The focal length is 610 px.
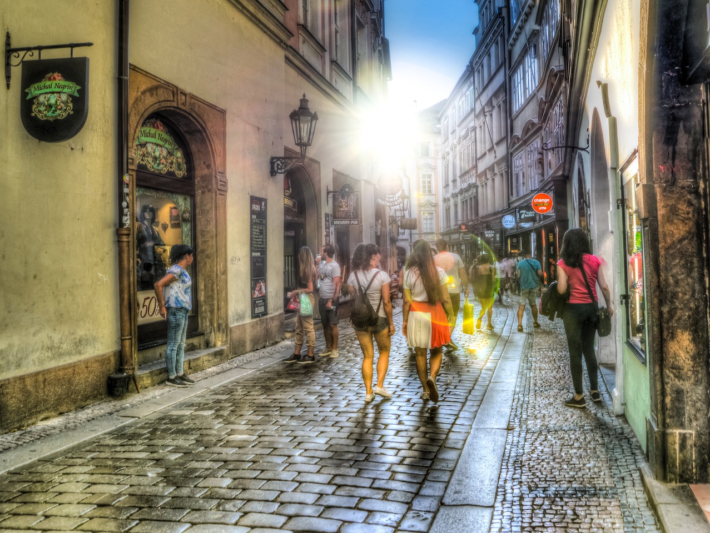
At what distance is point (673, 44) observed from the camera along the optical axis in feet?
12.6

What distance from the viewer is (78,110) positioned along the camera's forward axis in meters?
6.02

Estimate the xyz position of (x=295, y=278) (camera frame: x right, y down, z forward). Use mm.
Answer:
(-1453, 306, 14960)

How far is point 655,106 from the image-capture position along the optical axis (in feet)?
12.8

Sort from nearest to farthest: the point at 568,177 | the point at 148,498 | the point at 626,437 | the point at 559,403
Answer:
the point at 148,498 < the point at 626,437 < the point at 559,403 < the point at 568,177

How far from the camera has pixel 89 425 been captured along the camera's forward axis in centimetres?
604

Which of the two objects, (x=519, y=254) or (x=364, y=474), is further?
(x=519, y=254)

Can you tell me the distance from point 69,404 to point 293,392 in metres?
2.47

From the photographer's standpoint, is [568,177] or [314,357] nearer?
[314,357]

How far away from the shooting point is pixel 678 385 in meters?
3.92

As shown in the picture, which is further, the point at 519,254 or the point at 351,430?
the point at 519,254

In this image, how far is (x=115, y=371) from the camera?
7331 mm

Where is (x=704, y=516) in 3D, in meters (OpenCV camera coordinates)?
(1.94, 1.39, 3.41)

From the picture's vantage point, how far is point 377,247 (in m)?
7.95

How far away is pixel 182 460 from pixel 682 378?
370cm

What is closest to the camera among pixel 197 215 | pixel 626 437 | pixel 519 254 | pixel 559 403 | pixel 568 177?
pixel 626 437

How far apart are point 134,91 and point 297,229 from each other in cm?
787

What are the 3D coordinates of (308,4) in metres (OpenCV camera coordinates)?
(-1.19, -6.68, 15.62)

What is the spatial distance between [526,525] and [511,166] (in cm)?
3125

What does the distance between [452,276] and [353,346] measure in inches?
94.8

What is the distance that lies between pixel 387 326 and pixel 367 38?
1827cm

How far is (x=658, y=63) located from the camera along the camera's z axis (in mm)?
3888

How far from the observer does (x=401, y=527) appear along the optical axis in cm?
361
